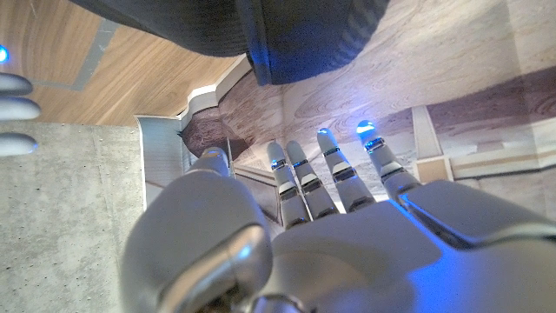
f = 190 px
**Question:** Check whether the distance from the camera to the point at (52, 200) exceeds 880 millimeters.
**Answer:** no

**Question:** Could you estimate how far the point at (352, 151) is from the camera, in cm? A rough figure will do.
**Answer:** 23 centimeters

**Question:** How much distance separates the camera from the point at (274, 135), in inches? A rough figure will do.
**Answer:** 12 inches

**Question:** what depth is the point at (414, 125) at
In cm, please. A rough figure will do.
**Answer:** 19 centimeters

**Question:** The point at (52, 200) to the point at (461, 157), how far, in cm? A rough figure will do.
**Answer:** 84 centimeters

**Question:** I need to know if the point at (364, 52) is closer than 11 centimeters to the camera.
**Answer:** no

